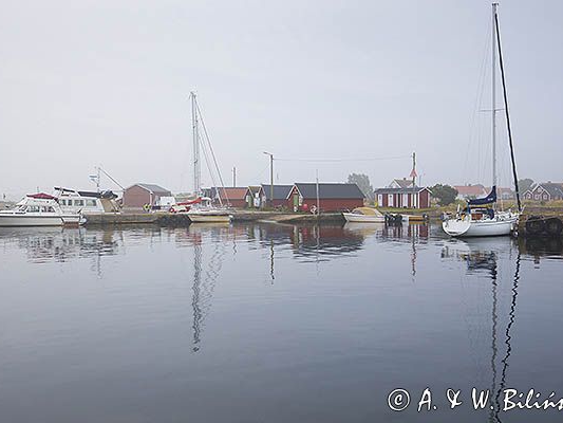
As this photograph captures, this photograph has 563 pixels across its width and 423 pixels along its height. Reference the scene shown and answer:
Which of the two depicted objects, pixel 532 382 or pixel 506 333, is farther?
pixel 506 333

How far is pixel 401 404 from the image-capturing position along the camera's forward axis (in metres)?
8.96

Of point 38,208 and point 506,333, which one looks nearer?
point 506,333

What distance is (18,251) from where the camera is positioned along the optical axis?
115ft

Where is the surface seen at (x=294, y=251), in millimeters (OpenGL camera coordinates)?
(911, -2845, -34711)

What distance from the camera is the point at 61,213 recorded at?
63.0 metres

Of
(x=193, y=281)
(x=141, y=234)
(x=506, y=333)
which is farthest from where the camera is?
(x=141, y=234)

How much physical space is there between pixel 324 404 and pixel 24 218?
200ft

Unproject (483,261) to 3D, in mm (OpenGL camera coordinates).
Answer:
(11908, -2966, -28461)

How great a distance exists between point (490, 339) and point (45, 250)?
32331mm

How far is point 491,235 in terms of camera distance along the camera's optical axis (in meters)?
43.8

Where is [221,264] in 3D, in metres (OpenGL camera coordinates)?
(-3.43, -3.04, -27.60)

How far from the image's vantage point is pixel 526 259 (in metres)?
29.2

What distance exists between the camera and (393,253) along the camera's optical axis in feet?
110

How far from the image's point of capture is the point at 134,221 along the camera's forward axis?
68.4m

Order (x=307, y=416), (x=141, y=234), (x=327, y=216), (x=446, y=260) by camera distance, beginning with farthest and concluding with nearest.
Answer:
1. (x=327, y=216)
2. (x=141, y=234)
3. (x=446, y=260)
4. (x=307, y=416)

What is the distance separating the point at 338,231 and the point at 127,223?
99.9 ft

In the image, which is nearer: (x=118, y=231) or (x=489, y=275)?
(x=489, y=275)

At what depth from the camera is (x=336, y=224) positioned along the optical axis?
69.4 meters

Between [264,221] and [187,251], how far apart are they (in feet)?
133

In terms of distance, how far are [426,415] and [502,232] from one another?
39752 millimetres

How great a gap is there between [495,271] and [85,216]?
57407 mm

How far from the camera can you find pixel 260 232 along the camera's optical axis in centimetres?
5459
